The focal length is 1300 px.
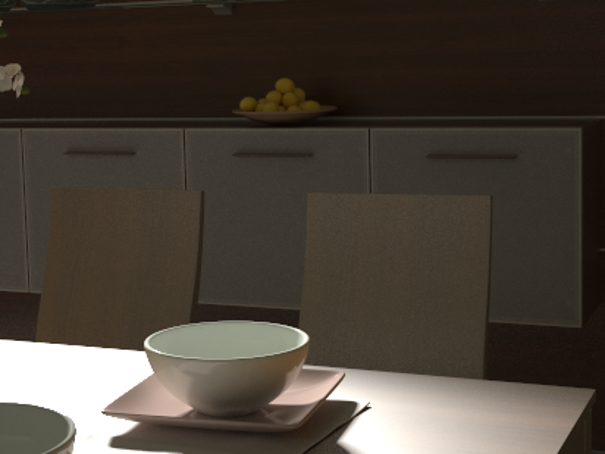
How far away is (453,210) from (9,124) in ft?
8.33

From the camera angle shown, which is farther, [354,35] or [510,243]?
[354,35]

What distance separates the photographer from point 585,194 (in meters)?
3.78

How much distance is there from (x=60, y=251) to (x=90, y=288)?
11 cm

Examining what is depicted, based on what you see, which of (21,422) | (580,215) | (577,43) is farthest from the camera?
(577,43)

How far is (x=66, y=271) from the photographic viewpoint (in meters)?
2.72

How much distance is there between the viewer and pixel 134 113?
180 inches

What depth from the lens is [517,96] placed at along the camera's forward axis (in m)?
4.10

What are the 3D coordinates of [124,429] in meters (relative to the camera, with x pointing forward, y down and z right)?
(1.78, 0.28, -0.25)

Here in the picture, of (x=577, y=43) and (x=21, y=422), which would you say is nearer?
(x=21, y=422)

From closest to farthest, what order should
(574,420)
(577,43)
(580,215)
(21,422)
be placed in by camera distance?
(21,422) → (574,420) → (580,215) → (577,43)

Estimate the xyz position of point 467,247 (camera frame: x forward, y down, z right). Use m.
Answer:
(2.45, 0.04, 0.30)

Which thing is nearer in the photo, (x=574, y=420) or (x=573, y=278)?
(x=574, y=420)

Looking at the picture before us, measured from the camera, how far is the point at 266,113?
4018mm

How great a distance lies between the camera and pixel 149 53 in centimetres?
452

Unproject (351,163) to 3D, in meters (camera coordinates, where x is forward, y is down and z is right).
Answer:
(3.95, -0.19, 0.15)

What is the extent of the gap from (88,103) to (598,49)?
1775 millimetres

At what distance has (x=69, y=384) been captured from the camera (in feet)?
6.67

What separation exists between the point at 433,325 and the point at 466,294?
82mm

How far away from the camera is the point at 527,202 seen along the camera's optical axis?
3.78 metres

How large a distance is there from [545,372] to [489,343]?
0.19 meters

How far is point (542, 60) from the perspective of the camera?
4052mm

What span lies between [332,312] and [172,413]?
2.39ft
